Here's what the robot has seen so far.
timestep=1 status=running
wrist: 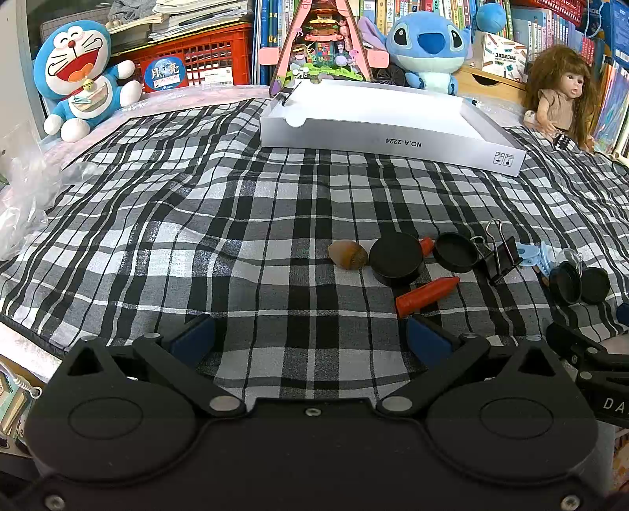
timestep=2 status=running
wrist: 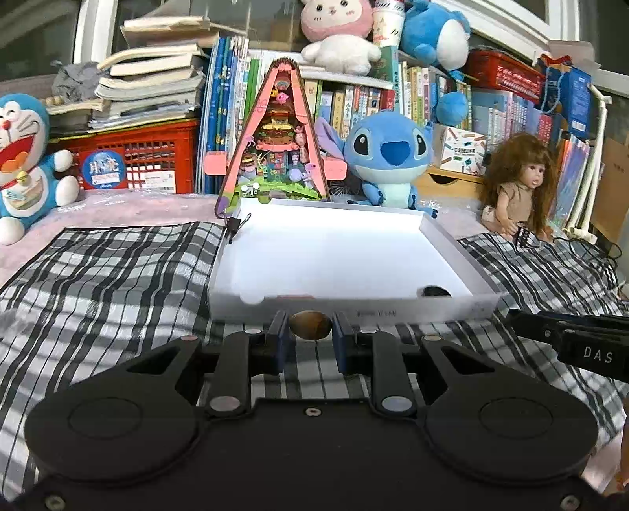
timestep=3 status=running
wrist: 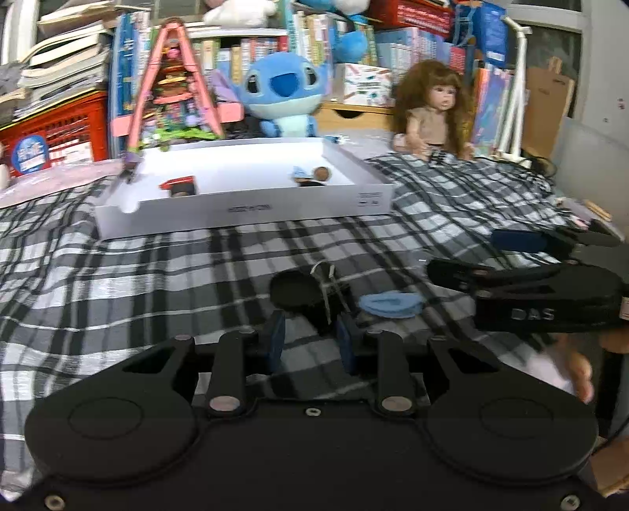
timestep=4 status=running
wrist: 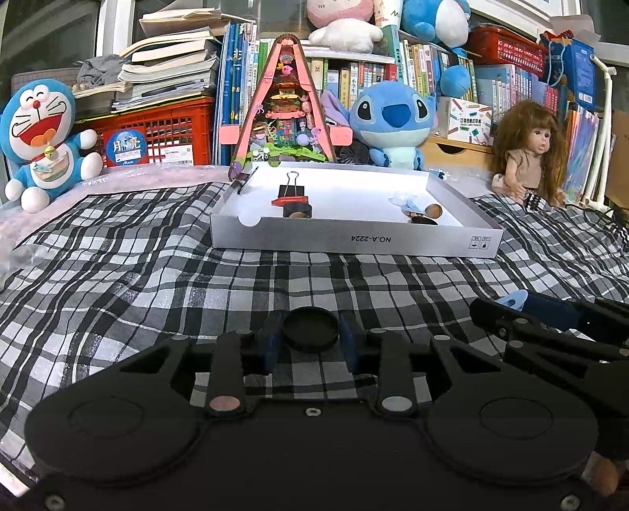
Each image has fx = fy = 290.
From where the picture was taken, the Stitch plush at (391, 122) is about 43.0 cm away.
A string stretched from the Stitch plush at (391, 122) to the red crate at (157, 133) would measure 43.4 cm.
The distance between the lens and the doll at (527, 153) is 47.3 cm.
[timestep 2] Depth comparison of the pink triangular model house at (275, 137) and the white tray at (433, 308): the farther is the pink triangular model house.
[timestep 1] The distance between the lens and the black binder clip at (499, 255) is 17.1 cm.
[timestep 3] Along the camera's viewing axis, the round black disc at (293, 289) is 18.8 cm out.
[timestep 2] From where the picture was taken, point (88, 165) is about 42.9 cm away.
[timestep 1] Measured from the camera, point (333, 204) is 22.6 cm away.
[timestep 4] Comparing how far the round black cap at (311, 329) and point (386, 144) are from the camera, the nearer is the round black cap at (311, 329).
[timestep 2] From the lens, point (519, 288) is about 32.7 cm away.
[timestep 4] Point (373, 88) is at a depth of 43.8 cm.
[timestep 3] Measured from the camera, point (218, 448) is 4.5 cm away.
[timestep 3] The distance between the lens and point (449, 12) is 54.1 cm.
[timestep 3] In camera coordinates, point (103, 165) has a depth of 40.6 cm.
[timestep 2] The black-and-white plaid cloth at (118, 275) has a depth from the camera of 27.2 cm.
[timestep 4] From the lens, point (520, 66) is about 49.3 cm away.
